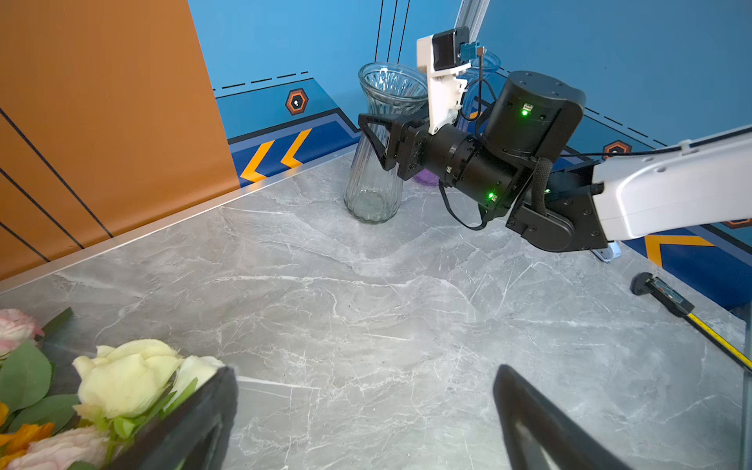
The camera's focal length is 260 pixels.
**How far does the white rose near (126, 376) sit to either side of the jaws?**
Left 20.8 cm

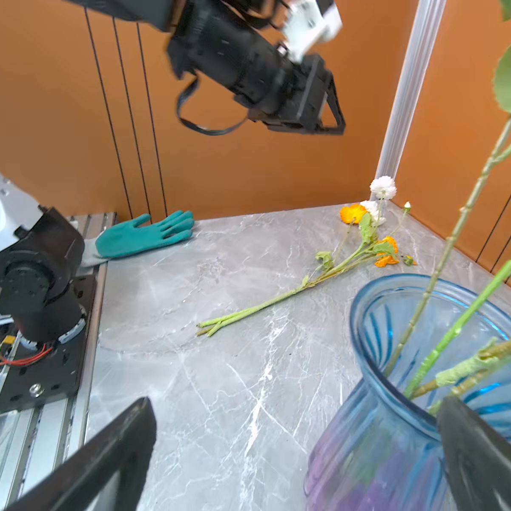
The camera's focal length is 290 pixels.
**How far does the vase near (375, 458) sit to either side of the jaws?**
Right 4.6 cm

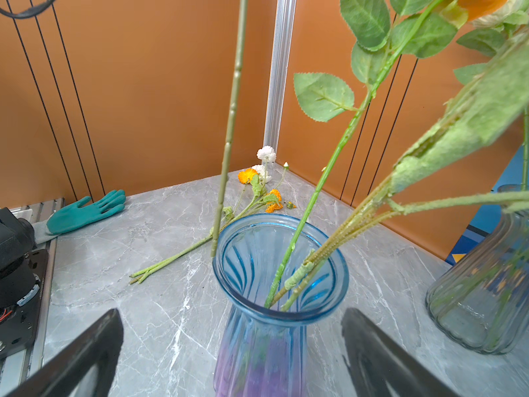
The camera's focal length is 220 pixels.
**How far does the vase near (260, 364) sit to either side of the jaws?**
Right 2.2 cm

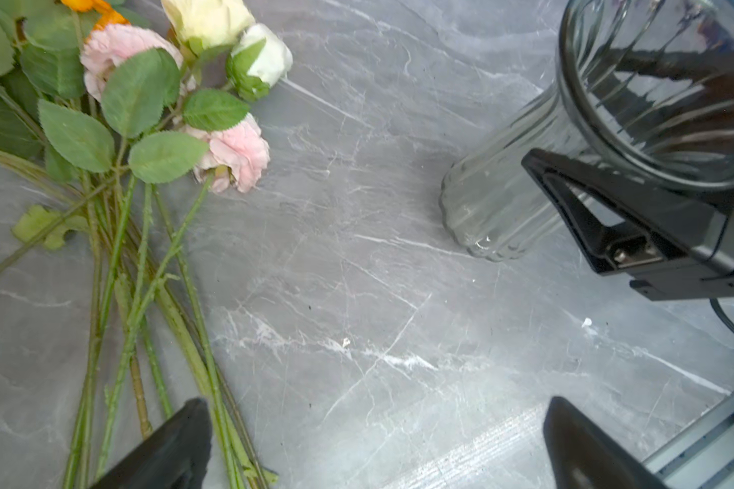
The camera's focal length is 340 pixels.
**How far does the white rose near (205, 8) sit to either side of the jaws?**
Left 14.6 cm

